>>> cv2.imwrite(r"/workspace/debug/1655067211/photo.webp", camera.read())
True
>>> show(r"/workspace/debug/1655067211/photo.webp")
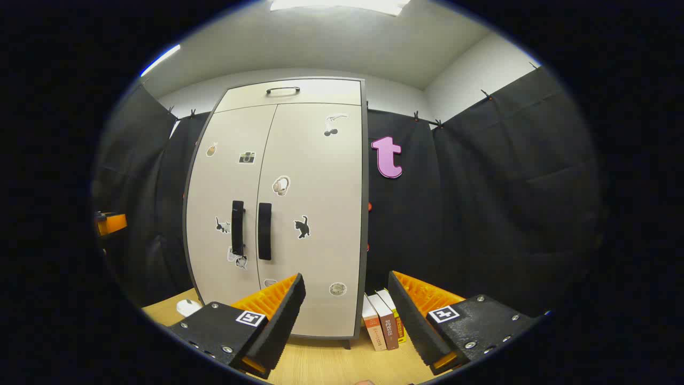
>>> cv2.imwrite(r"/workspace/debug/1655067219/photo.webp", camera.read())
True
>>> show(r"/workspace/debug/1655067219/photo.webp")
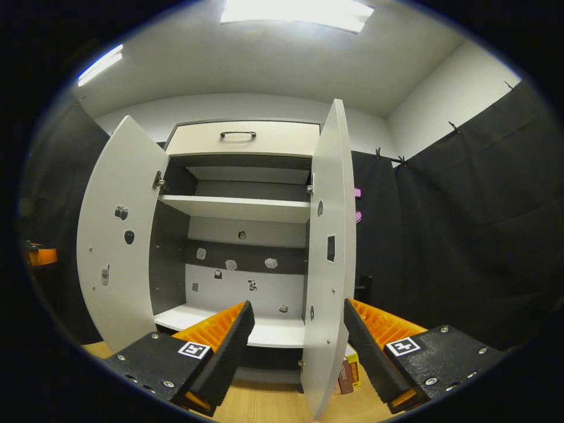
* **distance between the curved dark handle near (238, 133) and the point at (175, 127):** 11.7 inches
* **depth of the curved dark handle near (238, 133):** 21.9 inches
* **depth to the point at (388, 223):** 39.6 inches
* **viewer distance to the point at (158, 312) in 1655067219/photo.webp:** 18.8 inches
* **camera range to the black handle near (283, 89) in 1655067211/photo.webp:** 18.0 inches
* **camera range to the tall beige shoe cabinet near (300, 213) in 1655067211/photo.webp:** 15.8 inches
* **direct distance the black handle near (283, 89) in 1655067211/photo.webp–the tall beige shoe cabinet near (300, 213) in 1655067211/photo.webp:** 19.0 inches
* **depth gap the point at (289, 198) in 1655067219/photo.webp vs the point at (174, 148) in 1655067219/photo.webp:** 9.7 inches
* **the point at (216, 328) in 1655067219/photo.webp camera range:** 3.8 inches
